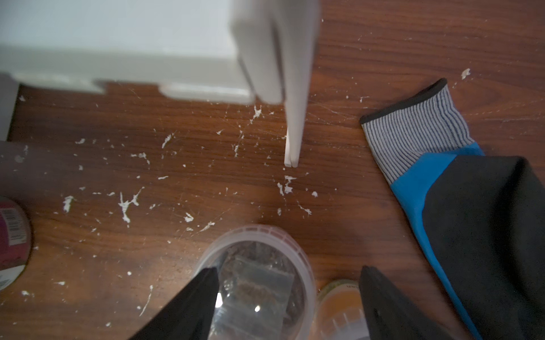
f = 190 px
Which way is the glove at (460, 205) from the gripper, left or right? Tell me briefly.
Confirmed: right.

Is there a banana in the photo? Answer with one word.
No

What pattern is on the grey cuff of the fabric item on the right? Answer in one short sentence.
The cuff has thin, ribbed stripes.

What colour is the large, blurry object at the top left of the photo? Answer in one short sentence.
It is white.

